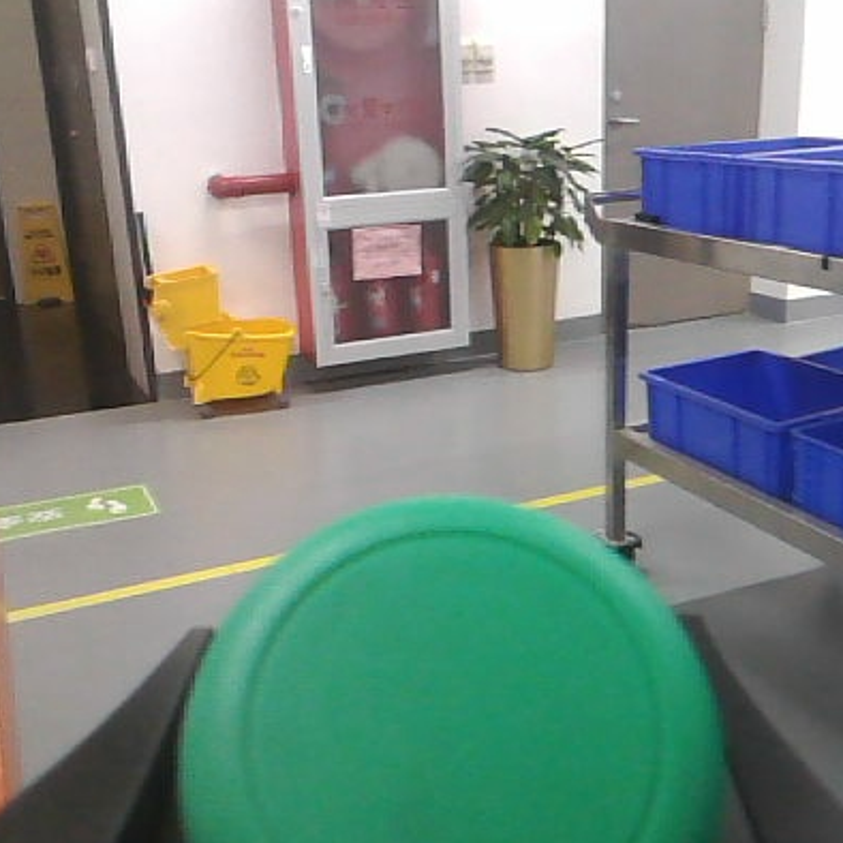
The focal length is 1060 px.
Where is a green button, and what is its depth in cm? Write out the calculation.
Position in the image: (454, 741)
Endpoints: (182, 740), (722, 740)
Apparent size = 722 - 182 = 540 px
Real size ≈ 4.1 cm
Depth = focal length · real size / apparent size = 1060 · 4.1 / 540 = 8.0 cm
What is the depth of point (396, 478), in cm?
334.3
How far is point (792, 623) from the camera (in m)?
2.375
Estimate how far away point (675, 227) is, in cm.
222.1
